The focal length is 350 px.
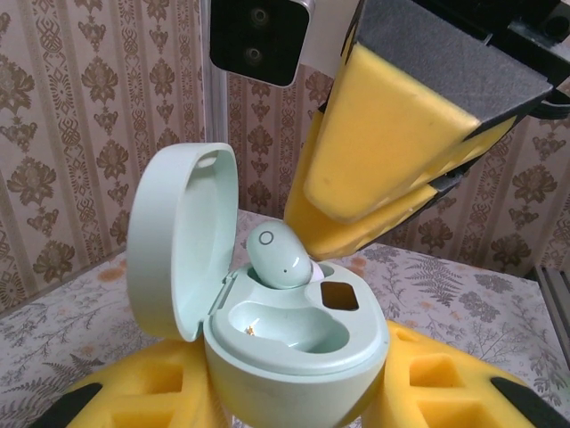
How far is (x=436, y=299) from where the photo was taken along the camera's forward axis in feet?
1.824

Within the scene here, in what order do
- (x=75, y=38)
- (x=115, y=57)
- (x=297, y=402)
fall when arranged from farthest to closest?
(x=115, y=57) > (x=75, y=38) > (x=297, y=402)

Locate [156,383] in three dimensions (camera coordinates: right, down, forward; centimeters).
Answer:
(-2.6, 3.3, 6.8)

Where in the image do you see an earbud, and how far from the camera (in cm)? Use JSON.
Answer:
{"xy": [278, 255], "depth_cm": 9.1}

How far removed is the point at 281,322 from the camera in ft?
0.256

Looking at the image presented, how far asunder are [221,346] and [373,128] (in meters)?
0.057

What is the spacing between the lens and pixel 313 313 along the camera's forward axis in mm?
77

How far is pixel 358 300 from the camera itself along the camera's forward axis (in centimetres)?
8.2

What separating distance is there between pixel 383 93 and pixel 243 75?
10.3 cm

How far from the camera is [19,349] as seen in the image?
0.424 metres

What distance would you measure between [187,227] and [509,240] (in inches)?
29.10

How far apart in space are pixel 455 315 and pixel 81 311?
54.9 centimetres

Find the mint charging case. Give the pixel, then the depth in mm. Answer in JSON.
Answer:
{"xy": [294, 358], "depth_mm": 59}

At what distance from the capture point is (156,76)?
0.675 m

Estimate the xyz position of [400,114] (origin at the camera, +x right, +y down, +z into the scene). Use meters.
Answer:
(0.026, -0.023, 0.079)

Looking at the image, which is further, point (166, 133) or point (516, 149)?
point (166, 133)

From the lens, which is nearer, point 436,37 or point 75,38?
point 436,37

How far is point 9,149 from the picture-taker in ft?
1.549

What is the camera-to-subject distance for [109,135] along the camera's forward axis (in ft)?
2.002
